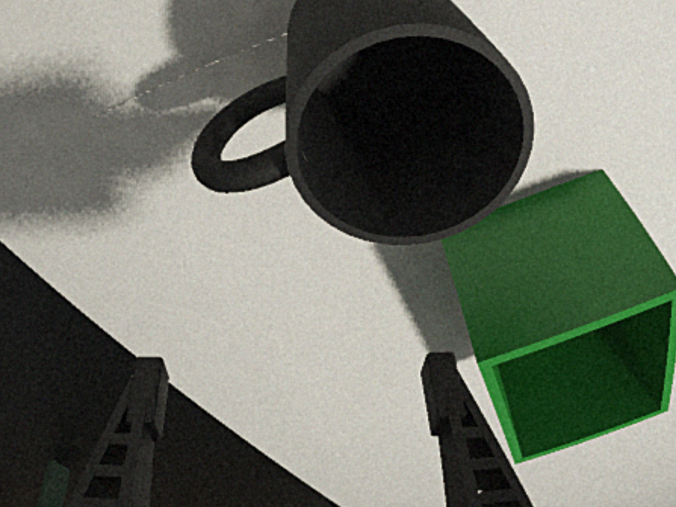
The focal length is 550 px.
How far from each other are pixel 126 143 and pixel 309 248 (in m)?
0.10

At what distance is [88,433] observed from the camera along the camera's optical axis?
1.86m

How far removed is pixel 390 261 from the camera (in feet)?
0.92

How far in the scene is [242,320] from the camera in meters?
0.30

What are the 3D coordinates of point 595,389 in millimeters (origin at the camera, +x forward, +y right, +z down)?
(273, 141, 72)

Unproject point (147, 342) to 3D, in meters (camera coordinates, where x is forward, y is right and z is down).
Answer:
(0.314, -0.114, 0.053)

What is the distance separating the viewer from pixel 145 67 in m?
0.21

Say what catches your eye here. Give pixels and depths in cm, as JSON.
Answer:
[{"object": "bin", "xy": [560, 292], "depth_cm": 21.2}, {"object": "mug", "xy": [383, 111], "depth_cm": 21.8}]

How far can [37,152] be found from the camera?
0.738 ft

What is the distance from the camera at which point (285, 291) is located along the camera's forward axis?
0.29 m

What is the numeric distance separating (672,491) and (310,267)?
1.916ft

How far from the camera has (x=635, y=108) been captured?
0.746ft

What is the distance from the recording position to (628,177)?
253 millimetres
